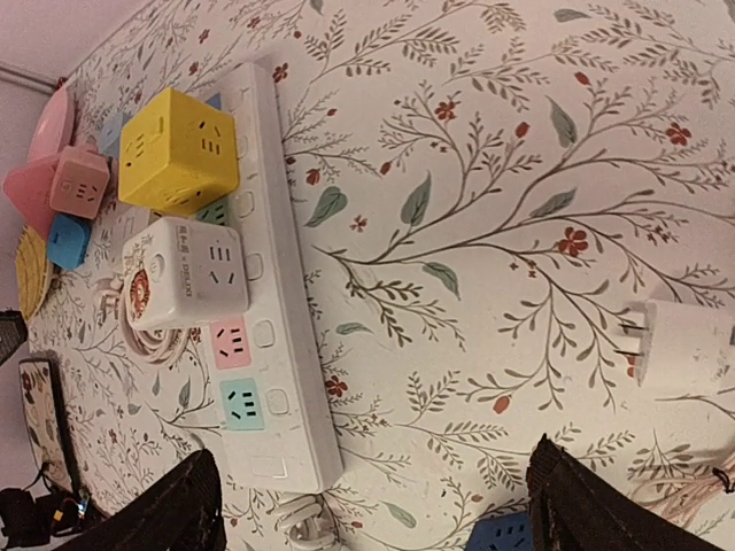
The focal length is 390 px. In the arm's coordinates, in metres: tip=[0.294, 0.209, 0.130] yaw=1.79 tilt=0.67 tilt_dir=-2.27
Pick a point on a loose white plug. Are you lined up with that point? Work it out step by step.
Loose white plug: at (689, 344)
Going straight down, the gripper lands at: (471, 383)
Offset right in the picture: about 0.112 m
Offset up in the picture: about 0.020 m
Picture right, in the arm's axes = (cos(yaw), sin(yaw)) = (cos(1.79), sin(1.79)) = (-0.217, 0.976)
Picture up, in the arm's axes = (-sin(yaw), cos(yaw)) = (-0.976, -0.217)
Move = offset right * picture right + offset up * picture up = 0.112 * (-0.217, 0.976) + 0.020 * (-0.976, -0.217) = (-0.044, 0.105) m
Goal = tip + move = (0.294, 0.209) + (-0.044, 0.105) = (0.250, 0.314) m
Distance to move = sqrt((-0.044)^2 + 0.105^2) = 0.114 m
Lined up (within 0.02 m)? 0.114 >= 0.02, so no
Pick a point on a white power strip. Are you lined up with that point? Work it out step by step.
White power strip: at (267, 126)
Going straight down, the gripper lands at: (471, 383)
Offset right in the picture: about -0.125 m
Offset up in the picture: about 0.167 m
Picture right, in the arm's axes = (cos(yaw), sin(yaw)) = (cos(1.79), sin(1.79)) = (-0.217, 0.976)
Picture up, in the arm's axes = (-sin(yaw), cos(yaw)) = (-0.976, -0.217)
Move = offset right * picture right + offset up * picture up = -0.125 * (-0.217, 0.976) + 0.167 * (-0.976, -0.217) = (-0.136, -0.158) m
Goal = tip + move = (0.294, 0.209) + (-0.136, -0.158) = (0.158, 0.051) m
Distance to move = sqrt((-0.136)^2 + (-0.158)^2) = 0.208 m
Lined up (within 0.02 m)? 0.208 >= 0.02, so no
